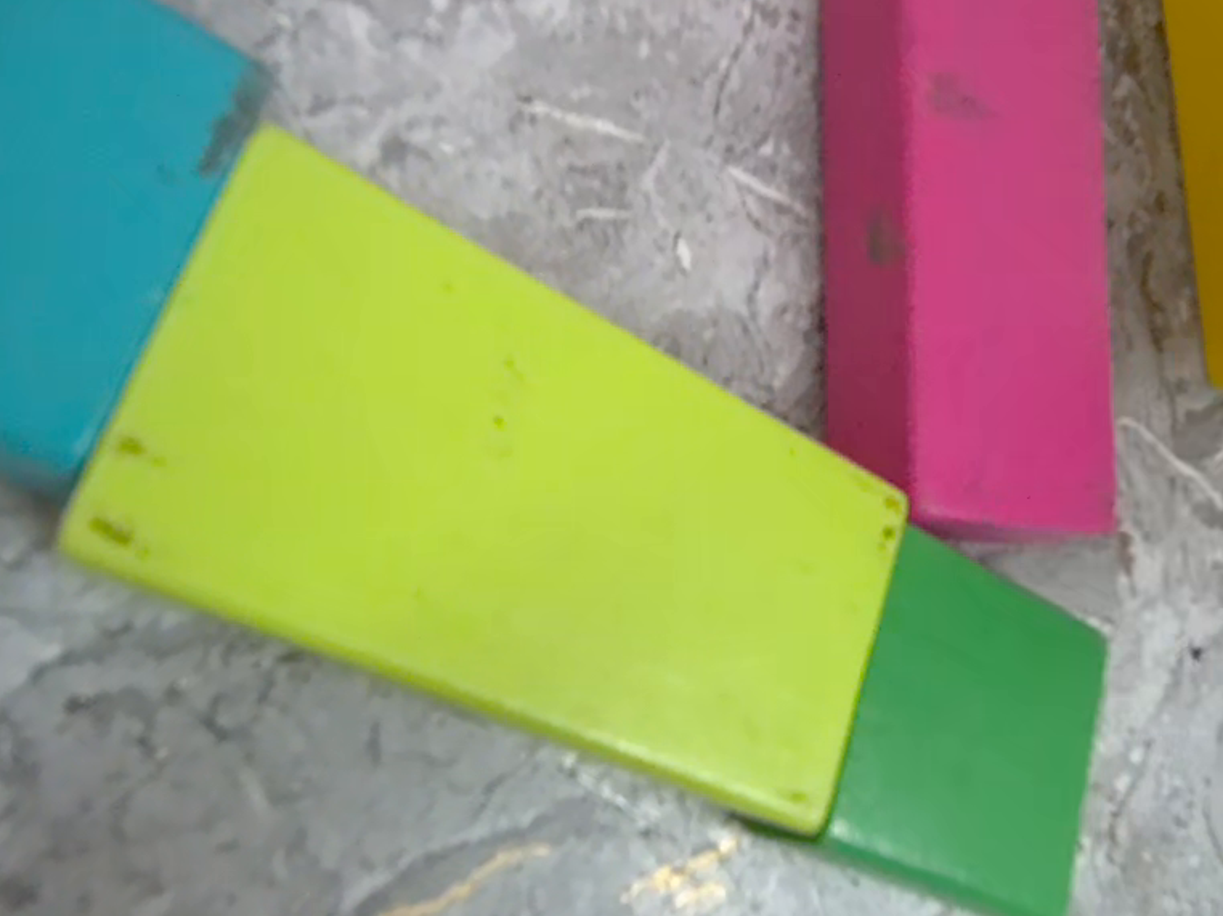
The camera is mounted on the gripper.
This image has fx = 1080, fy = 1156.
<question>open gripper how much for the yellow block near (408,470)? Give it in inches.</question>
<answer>1.1 in</answer>
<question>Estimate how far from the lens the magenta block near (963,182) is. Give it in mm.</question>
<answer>106 mm</answer>
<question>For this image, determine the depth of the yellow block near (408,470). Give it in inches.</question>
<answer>2.9 in</answer>
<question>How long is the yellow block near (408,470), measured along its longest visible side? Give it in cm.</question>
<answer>5.8 cm</answer>
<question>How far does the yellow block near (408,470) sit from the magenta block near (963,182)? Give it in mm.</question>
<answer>62 mm</answer>
